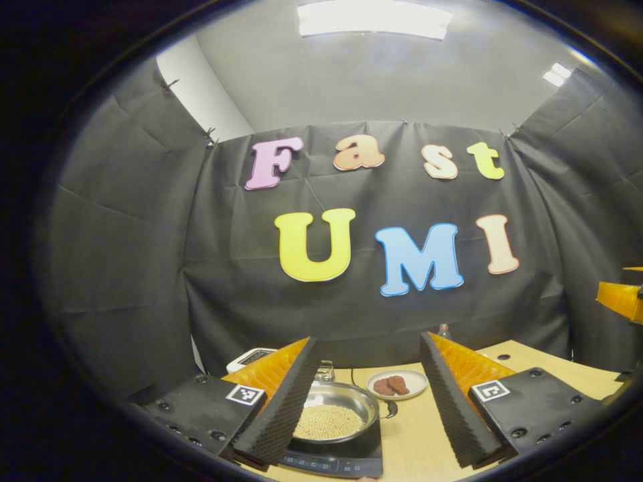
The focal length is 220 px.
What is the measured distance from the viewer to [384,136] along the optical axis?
1.001m

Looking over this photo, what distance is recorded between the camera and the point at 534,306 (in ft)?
1.815

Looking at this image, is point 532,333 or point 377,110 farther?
point 377,110

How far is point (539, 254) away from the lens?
0.592 m

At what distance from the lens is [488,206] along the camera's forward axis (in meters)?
0.792

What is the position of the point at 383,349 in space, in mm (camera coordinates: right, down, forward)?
(238, 517, 762)

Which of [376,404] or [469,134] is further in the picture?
[469,134]

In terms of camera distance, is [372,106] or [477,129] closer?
[477,129]

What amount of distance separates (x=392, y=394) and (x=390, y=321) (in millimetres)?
356

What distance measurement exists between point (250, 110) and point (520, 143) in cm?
273.8

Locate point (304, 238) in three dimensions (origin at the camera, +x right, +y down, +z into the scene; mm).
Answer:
(-75, -12, 926)

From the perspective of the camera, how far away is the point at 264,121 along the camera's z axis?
2.298 m

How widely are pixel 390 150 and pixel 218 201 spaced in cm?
94.9

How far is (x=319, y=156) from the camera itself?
104.1 cm

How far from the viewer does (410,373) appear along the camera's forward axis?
0.606 m

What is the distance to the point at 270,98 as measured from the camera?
6.323 feet

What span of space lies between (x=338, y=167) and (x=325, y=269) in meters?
0.573

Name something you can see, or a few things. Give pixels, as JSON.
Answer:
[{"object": "cooktop", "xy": [337, 460]}]
